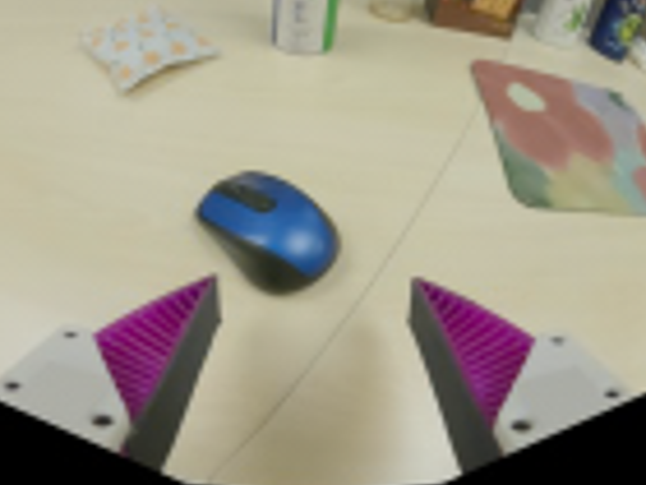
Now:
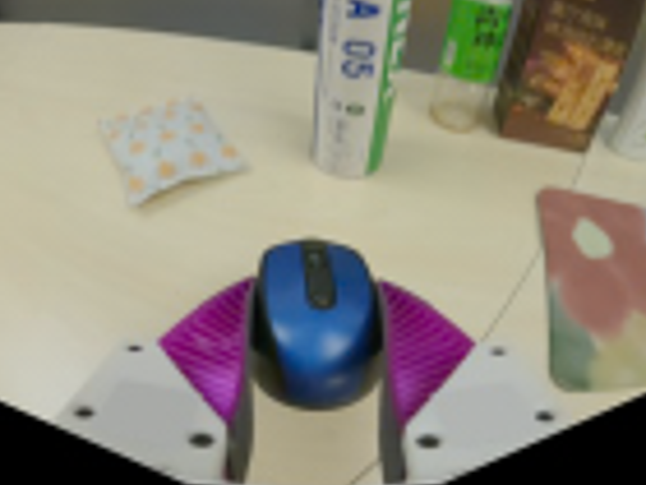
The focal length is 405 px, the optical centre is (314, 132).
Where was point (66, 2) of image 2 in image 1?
out of view
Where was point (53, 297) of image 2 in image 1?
[58, 181]
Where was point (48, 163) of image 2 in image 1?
[33, 79]
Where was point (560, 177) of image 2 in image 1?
[489, 54]
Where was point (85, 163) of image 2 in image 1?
[70, 72]
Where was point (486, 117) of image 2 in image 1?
[419, 11]
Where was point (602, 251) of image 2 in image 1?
[536, 107]
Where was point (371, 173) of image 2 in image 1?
[326, 50]
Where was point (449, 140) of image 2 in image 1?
[389, 28]
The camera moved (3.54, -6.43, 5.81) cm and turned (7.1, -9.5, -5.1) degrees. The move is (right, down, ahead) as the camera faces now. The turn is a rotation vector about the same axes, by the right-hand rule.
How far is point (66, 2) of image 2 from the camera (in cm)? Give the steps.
Match in image 1: out of view, so can't triangulate
Depth by eye ≈ 73.8 cm
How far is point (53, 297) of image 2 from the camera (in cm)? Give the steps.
Match in image 1: (58, 181)
Lens distortion: too large to triangulate
Depth by eye ≈ 22.9 cm
